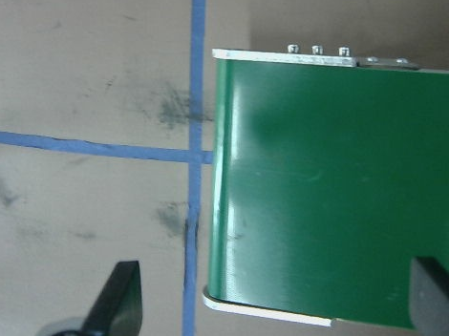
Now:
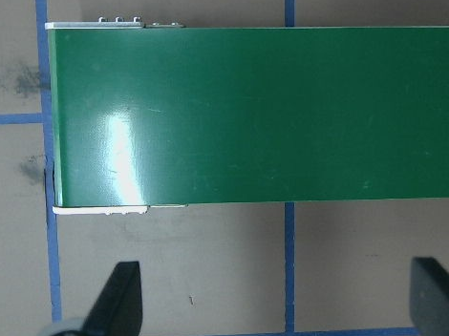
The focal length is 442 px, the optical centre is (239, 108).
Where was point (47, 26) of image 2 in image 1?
[216, 53]
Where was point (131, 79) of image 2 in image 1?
[327, 139]
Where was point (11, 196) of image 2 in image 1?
[145, 245]
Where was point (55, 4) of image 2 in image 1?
[217, 10]
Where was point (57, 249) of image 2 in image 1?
[193, 317]
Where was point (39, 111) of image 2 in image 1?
[186, 147]
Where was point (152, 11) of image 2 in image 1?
[347, 28]
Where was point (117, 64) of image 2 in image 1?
[310, 116]
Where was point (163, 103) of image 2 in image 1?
[371, 178]
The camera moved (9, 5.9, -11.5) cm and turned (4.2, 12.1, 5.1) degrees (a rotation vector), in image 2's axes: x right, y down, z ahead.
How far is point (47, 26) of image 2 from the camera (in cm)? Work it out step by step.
Match in image 1: (216, 53)
Lens distortion: small
Without the rotation = (216, 53) rotated by (-4.2, -12.1, -5.1) degrees = (117, 91)
Parallax in x = 117 − 47 = 70 px
Pixels from centre = 117 − 239 = -122 px
Depth = (focal length × move right − pixels from centre × move ahead) / parallax = (442 × 9 − (-122) × (-11.5)) / 70 = (3978 − 1403) / 70 = 2575 / 70 = 36.8 cm
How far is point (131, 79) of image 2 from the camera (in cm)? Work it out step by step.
Match in image 1: (327, 139)
Lens distortion: small
Without the rotation = (327, 139) rotated by (-4.2, -12.1, -5.1) degrees = (237, 167)
Parallax in x = 237 − 131 = 106 px
Pixels from centre = 237 − 239 = -2 px
Depth = (focal length × move right − pixels from centre × move ahead) / parallax = (442 × 9 − (-2) × (-11.5)) / 106 = (3978 − 23) / 106 = 3955 / 106 = 37.3 cm
